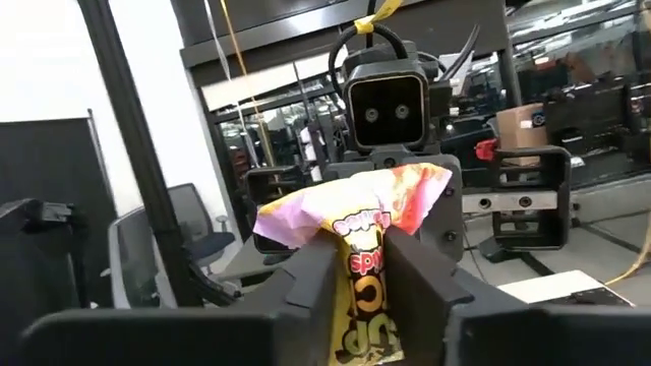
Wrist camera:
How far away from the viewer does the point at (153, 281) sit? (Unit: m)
I'd say 1.792m.
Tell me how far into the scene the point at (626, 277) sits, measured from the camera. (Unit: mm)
1980mm, roughly.
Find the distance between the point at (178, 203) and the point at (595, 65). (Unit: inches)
Close to 173.0in.
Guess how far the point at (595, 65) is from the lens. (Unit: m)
It's about 3.260m away.
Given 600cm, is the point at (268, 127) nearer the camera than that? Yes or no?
Yes
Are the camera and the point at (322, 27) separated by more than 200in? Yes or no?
No
